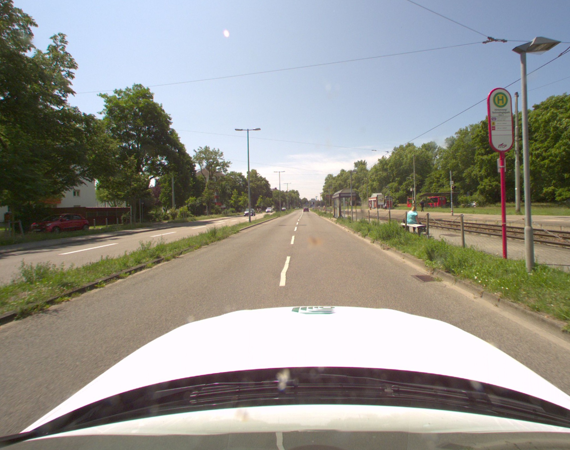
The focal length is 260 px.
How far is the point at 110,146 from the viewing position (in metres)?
25.5

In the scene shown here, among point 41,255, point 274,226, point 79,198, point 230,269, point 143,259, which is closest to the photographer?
point 230,269

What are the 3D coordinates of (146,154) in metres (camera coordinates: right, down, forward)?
(-18.15, -9.30, 36.65)

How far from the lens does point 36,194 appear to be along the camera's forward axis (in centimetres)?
1699

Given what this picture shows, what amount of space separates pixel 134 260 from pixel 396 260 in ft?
23.1

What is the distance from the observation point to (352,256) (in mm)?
8005

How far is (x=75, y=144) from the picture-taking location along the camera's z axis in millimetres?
22603

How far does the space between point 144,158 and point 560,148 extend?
50417 mm

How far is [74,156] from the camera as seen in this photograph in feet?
71.6

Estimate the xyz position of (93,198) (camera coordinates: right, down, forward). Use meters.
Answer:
(-33.30, -4.85, 49.78)

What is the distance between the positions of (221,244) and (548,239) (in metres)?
12.9

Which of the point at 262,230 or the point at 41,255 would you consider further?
the point at 262,230

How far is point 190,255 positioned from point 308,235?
6609 millimetres

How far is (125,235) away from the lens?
774 inches

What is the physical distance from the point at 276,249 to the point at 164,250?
3624 millimetres

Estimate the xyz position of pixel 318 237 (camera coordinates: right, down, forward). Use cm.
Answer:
(168, 61, 1279)

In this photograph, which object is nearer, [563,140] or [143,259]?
[143,259]

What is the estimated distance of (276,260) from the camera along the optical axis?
7.72 metres

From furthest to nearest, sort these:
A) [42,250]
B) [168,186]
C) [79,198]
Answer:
[168,186], [79,198], [42,250]

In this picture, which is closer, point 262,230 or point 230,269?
point 230,269

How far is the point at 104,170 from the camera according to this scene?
27760mm

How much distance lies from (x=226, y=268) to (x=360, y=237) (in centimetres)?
761

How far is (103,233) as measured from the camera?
19967mm
